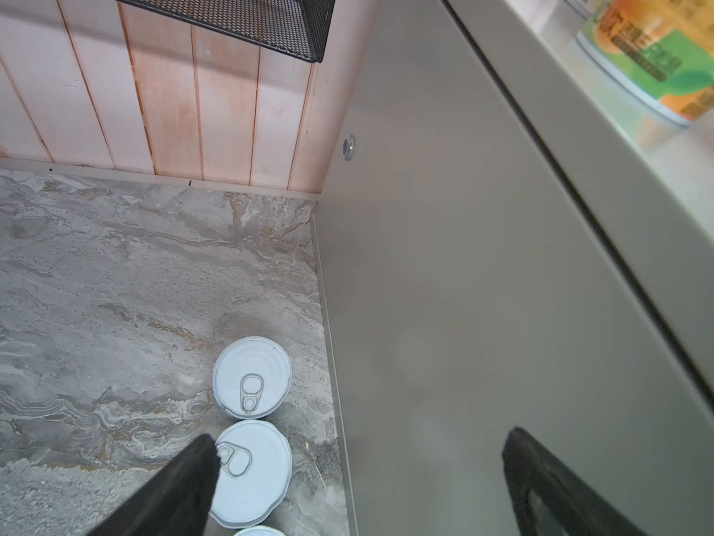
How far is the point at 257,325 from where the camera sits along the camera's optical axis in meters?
0.383

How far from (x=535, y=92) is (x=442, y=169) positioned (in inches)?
2.55

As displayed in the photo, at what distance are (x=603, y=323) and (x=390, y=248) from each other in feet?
0.533

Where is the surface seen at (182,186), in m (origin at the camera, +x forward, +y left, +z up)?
(0.452, 0.259, 0.112)

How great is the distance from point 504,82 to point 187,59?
1.250ft

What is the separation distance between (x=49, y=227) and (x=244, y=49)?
11.97 inches

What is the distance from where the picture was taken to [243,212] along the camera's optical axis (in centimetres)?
46.4

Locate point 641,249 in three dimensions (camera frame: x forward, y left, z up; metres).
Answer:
(0.093, -0.089, 0.005)

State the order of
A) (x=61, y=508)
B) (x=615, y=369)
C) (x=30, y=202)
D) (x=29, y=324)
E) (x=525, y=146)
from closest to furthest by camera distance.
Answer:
1. (x=615, y=369)
2. (x=525, y=146)
3. (x=61, y=508)
4. (x=29, y=324)
5. (x=30, y=202)

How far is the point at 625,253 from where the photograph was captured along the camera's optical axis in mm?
96

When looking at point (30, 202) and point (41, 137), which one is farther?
point (41, 137)

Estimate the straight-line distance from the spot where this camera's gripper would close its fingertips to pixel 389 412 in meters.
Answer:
0.162

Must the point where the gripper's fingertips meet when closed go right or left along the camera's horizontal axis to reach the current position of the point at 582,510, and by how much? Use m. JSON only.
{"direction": "right", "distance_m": 0.047}

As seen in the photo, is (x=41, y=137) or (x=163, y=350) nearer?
(x=163, y=350)

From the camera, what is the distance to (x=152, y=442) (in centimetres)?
29.0

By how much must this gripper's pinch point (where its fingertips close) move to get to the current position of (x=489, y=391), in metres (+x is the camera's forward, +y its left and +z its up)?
(0.055, -0.066, -0.004)

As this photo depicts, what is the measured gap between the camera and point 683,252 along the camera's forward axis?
8.4 centimetres

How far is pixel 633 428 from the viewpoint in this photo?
0.093 m

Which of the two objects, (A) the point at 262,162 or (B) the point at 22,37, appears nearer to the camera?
(B) the point at 22,37

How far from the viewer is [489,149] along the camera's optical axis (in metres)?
0.152

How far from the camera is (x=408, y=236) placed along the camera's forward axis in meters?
0.224

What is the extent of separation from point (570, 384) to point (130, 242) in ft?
1.517

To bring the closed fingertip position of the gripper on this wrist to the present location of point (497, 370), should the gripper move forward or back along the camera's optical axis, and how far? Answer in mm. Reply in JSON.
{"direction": "forward", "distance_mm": 51}

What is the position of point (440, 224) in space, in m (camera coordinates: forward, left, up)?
(0.189, -0.052, 0.025)

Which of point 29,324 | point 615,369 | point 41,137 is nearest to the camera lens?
point 615,369

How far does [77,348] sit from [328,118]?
0.409m

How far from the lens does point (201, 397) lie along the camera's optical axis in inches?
12.71
